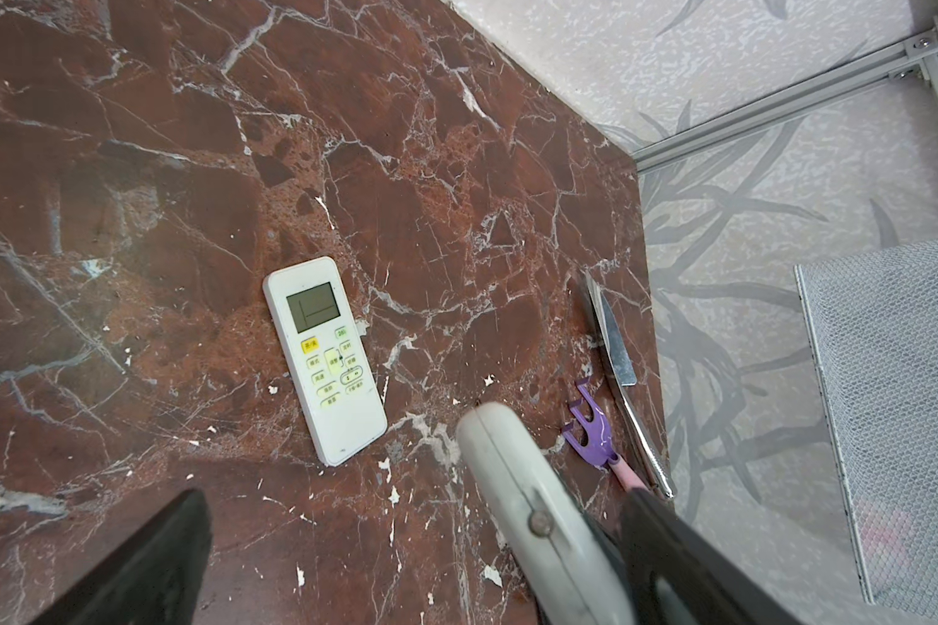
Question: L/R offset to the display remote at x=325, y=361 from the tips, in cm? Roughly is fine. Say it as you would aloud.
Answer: Six centimetres left

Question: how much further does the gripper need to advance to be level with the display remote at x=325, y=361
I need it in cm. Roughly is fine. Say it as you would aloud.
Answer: Eighteen centimetres

